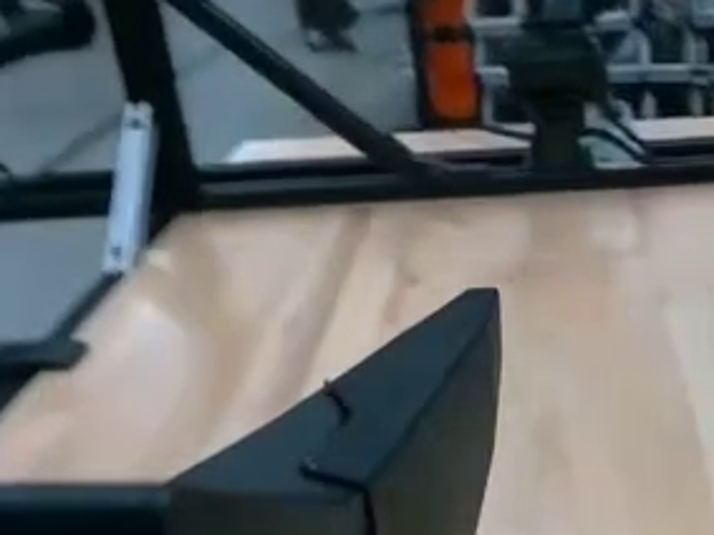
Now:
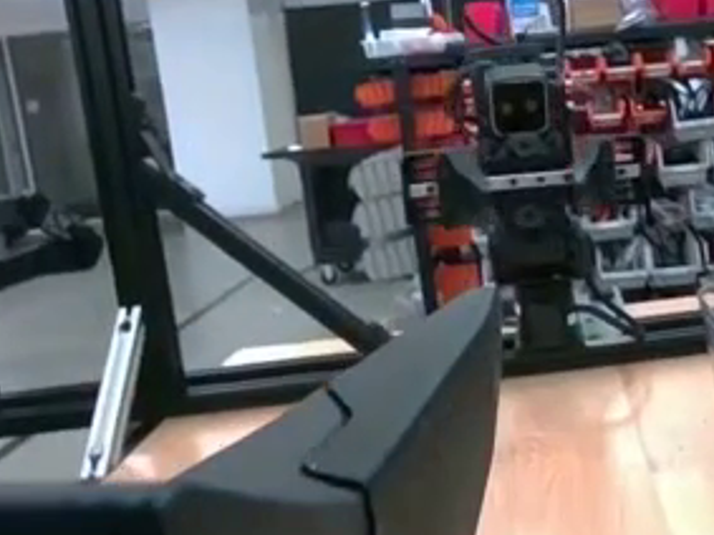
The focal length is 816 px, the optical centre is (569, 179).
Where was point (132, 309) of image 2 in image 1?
[141, 106]
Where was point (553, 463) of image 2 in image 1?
[564, 288]
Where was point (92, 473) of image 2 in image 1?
[114, 266]
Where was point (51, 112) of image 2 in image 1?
out of view
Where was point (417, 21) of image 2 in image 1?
out of view
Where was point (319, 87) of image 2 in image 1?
out of view
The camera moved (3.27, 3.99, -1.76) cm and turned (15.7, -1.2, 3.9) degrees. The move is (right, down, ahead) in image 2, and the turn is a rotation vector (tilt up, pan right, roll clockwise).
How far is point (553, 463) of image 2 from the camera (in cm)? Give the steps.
Same point in image 1: (564, 288)
Lens distortion: small
Corrected for the turn = (564, 288) rotated by (-15.7, 1.2, -3.9) degrees = (598, 530)
Disparity in y = 530 − 463 = 67 px
Pixels from centre = 530 − 179 = 351 px
Depth = (focal length × move down − pixels from centre × move ahead) / disparity = (816 × 3.99 − 351 × (-1.76)) / 67 = (3255.84 − (-617.76)) / 67 = 3873.6 / 67 = 57.8 cm
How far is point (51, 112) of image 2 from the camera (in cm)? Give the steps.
Same point in image 1: out of view, so can't triangulate
Depth ≈ 473.3 cm
